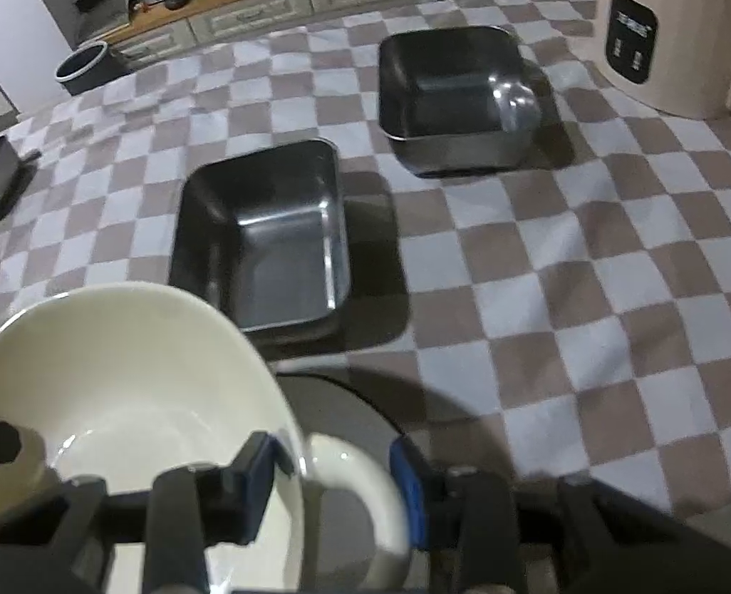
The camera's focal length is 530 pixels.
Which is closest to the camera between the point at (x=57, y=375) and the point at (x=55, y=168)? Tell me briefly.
Looks like the point at (x=57, y=375).
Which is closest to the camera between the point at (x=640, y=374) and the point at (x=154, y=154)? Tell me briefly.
Looks like the point at (x=640, y=374).
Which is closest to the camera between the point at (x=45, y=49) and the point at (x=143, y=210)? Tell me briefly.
Looks like the point at (x=143, y=210).
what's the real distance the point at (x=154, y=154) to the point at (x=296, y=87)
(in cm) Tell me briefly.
About 13.3 cm.
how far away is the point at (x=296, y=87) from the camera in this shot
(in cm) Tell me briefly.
Close to 42.8 cm.
